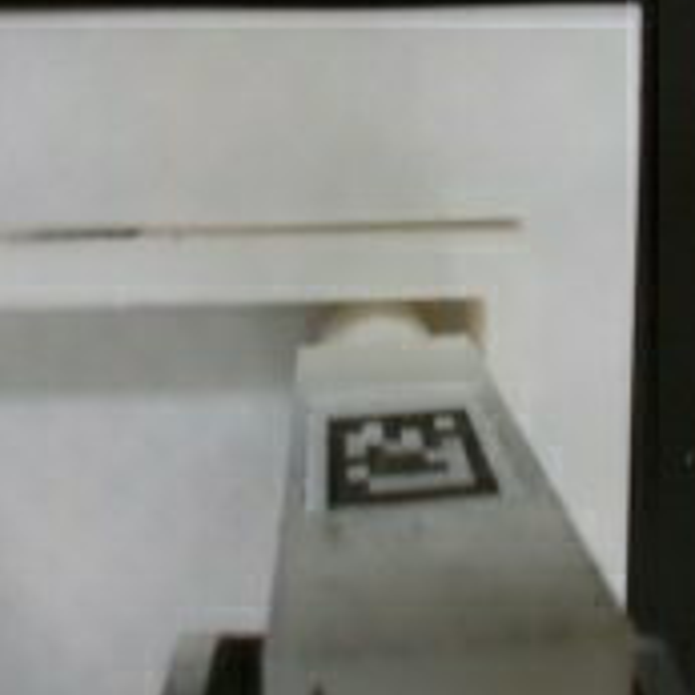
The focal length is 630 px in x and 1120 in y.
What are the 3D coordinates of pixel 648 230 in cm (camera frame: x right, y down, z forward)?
(6.7, -1.5, 13.9)

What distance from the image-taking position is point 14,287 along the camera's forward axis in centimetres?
11.7

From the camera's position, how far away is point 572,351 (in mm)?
114

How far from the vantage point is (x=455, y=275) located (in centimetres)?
11.4

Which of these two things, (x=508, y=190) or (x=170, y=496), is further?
(x=170, y=496)

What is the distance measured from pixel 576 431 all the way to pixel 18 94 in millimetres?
104

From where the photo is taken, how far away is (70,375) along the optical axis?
0.473 feet

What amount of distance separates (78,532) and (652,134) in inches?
5.44

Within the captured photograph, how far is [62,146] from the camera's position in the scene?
11.3cm

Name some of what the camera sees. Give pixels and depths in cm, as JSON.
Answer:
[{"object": "socket", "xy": [403, 315], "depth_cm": 12.0}]

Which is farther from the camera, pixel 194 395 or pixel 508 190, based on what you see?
pixel 194 395

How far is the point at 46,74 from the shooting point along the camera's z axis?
0.367 ft

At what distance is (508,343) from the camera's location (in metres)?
0.114

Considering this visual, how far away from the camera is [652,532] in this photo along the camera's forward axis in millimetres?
147

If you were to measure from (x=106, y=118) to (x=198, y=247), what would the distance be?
0.064 ft

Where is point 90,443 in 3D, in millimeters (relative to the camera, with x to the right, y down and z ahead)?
(-58, 12, 146)

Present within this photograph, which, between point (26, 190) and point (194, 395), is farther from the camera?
point (194, 395)

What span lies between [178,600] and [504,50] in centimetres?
10.0
